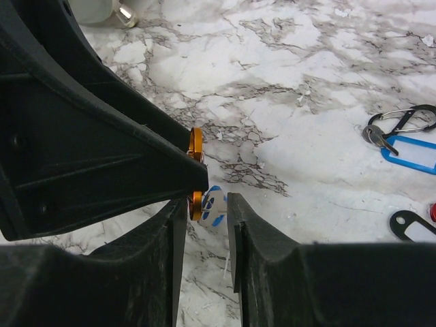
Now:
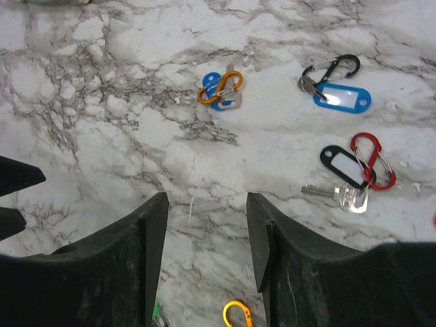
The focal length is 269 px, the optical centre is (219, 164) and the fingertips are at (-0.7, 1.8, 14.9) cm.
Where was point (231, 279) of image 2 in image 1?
out of view
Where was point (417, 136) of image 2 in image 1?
out of view
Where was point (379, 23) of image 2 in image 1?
out of view
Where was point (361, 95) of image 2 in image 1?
out of view
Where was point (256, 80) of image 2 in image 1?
[312, 123]
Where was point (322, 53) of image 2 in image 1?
[392, 100]
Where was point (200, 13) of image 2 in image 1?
[251, 46]
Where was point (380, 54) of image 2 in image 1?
out of view
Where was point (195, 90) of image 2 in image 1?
[240, 128]
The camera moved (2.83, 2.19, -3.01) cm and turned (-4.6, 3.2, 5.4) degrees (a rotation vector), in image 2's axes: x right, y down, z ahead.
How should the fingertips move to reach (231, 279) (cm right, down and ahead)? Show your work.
Match in image 1: out of view, so can't triangulate
Depth by eye ~ 23.5 cm
Right of the camera = (x - centre x) * depth / focal length = (231 - 219) * 23.5 / 269 = 1.0 cm
Down from the camera = (y - centre y) * depth / focal length = (279 - 164) * 23.5 / 269 = 10.0 cm
From the fingertips = (right, down, depth) - fingertips = (1.0, 10.0, 23.5) - (-0.7, 1.8, 14.9) = (1.7, 8.2, 8.6) cm
Would closing now pinch that exact spot? no
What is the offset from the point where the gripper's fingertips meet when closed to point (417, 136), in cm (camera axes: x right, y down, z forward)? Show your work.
Match in image 1: out of view, so can't triangulate
Depth by eye ~ 21.5 cm
Right of the camera ~ 16.1 cm
Down from the camera ~ -2.3 cm
From the fingertips = (right, down, depth) - fingertips = (16.1, -2.3, 21.5) - (-0.7, 1.8, 14.9) = (16.8, -4.1, 6.6) cm
Would closing now pinch that exact spot? no
